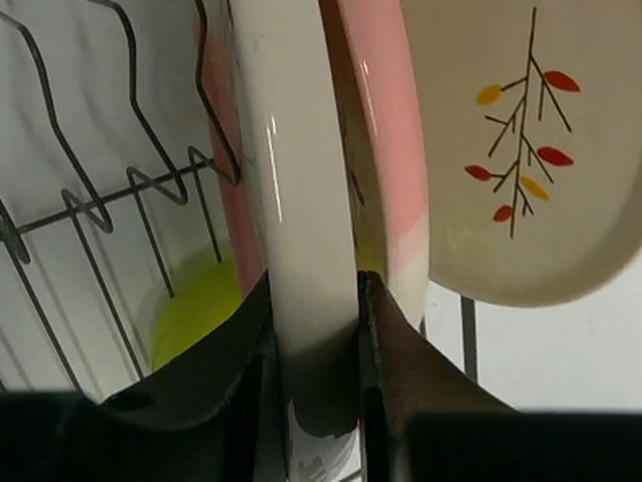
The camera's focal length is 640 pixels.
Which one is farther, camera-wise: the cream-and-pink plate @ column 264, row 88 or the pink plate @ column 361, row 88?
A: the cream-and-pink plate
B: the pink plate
B

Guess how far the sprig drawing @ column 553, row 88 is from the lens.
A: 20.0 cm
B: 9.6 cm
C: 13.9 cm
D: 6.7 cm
A

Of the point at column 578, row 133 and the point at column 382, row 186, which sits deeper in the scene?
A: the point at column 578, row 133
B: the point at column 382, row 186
A

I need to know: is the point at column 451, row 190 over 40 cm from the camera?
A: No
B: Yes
A

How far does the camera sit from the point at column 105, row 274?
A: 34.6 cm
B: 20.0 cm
A

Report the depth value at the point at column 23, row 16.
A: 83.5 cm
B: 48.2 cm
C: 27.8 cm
C

